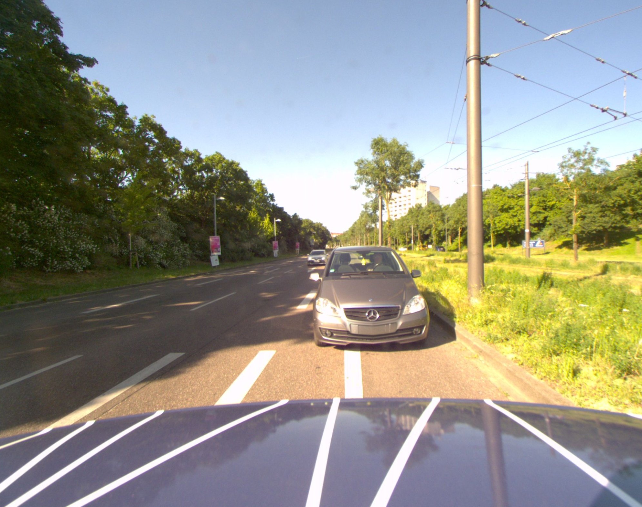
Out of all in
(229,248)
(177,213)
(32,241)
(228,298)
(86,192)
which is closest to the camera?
(228,298)

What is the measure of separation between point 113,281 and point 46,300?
5.64 metres

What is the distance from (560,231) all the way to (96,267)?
46.1 m

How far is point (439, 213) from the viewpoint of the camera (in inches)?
1821

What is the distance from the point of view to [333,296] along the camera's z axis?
4.49 meters

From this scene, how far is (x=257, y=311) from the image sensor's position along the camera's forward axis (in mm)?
8401

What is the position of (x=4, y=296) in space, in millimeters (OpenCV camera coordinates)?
(-11688, 1581, 11608)

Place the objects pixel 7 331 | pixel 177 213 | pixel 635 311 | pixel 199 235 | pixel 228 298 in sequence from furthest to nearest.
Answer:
pixel 199 235 → pixel 177 213 → pixel 228 298 → pixel 7 331 → pixel 635 311

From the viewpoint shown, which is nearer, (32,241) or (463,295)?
(463,295)

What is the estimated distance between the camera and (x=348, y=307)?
13.8 ft

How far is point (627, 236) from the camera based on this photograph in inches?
1318

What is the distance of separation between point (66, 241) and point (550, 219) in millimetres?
55553

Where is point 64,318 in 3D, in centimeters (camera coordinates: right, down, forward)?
(-707, 179, 860)

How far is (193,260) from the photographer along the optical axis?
28.1 m

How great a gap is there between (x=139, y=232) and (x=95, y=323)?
17.1 meters

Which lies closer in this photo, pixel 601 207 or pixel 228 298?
pixel 228 298

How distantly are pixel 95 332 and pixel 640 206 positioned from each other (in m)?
52.7

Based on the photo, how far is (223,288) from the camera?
13.5 m

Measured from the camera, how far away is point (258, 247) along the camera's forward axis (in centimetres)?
4700

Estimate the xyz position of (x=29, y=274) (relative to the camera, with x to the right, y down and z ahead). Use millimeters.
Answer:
(-13347, 942, 14316)

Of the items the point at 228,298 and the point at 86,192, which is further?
the point at 86,192

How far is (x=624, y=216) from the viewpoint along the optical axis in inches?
1236

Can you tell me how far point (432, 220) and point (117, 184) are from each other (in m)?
41.5
